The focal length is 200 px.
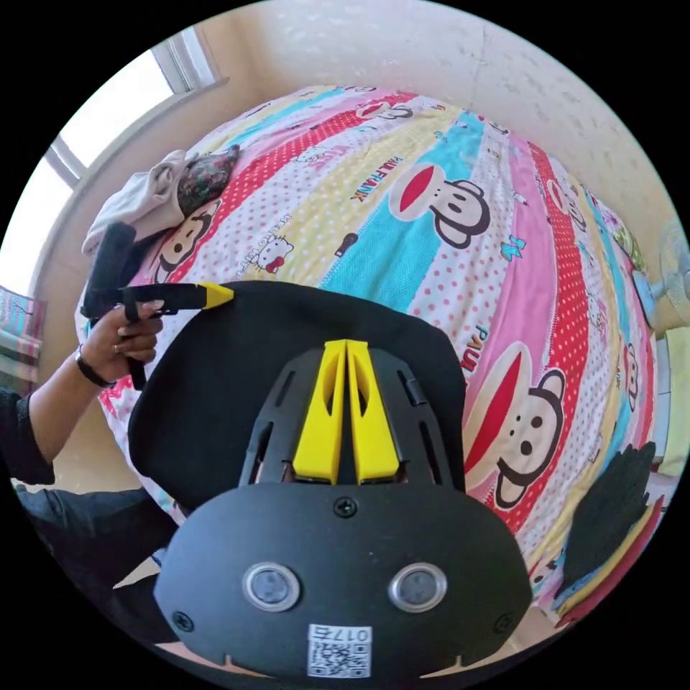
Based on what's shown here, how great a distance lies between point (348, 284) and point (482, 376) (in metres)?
0.189

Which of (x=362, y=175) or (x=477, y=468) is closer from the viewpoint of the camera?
(x=477, y=468)

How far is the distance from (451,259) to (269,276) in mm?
233

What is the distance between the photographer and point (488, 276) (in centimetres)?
21.6

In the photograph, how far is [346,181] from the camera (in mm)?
246

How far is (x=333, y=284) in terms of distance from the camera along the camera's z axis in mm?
221

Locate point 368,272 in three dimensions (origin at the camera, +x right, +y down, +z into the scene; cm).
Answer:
(2.9, -9.4, 22.1)

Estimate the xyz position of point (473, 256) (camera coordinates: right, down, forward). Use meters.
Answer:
(0.176, -0.131, 0.218)

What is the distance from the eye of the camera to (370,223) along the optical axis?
23.1 cm

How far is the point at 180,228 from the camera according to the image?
272 mm

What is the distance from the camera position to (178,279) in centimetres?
24.6

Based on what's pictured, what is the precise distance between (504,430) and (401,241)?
0.266 m

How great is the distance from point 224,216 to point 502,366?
469mm

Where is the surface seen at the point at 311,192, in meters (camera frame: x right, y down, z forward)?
(-0.049, -0.249, 0.249)

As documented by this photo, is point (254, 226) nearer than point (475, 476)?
No

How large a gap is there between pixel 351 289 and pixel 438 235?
0.481 feet

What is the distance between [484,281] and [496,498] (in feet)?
0.908

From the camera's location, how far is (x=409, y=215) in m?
0.230

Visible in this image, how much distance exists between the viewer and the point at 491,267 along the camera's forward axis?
8.52 inches

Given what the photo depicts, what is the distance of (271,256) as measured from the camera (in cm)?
23.3
